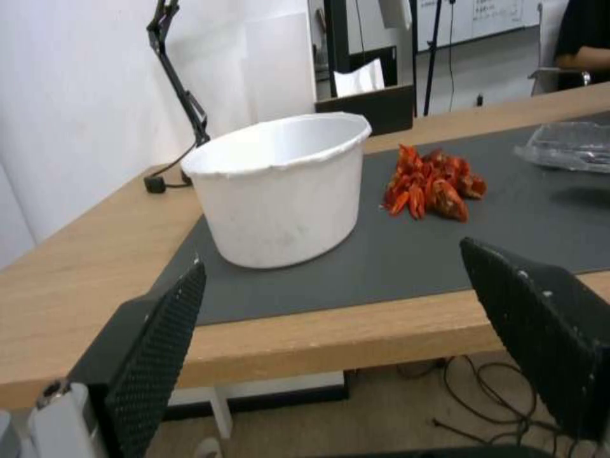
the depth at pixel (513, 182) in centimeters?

roughly 41.1 centimetres

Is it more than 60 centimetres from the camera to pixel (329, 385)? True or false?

true

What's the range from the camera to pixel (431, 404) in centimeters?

roughly 109.6 centimetres

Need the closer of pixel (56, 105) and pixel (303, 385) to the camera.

pixel (56, 105)

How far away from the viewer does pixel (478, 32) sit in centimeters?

roughly 235.4 centimetres

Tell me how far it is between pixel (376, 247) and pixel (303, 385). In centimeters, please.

roughly 97.5 centimetres

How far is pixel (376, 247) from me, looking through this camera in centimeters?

roughly 33.7 centimetres

